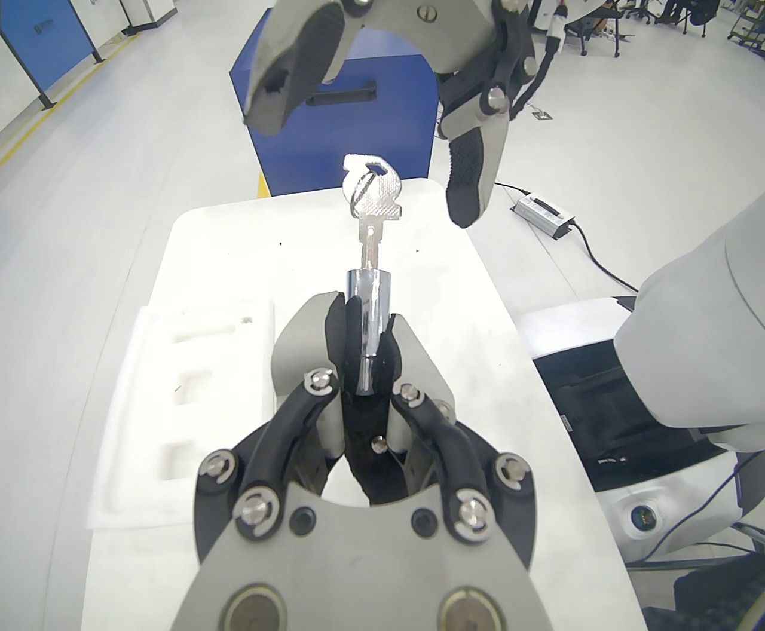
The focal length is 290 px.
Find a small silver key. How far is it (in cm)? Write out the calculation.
Position in the image: (370, 193)
Edge pixels: (351, 211), (400, 211)
Size in the image = 400 − 351 = 49 px
Actual size ≈ 2.3 cm
Depth = focal length × actual size / size in the image = 290 × 2.3 / 49 = 13.6 cm
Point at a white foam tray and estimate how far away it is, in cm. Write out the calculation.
Position in the image: (195, 388)
Edge pixels: (167, 525), (214, 306)
Size in the image = √((214 − 167)² + (525 − 306)²) = 224 px
Actual size ≈ 28.7 cm
Depth = focal length × actual size / size in the image = 290 × 28.7 / 224 = 37.2 cm
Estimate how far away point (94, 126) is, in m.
2.24
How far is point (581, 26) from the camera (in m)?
2.85
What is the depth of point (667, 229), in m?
1.41
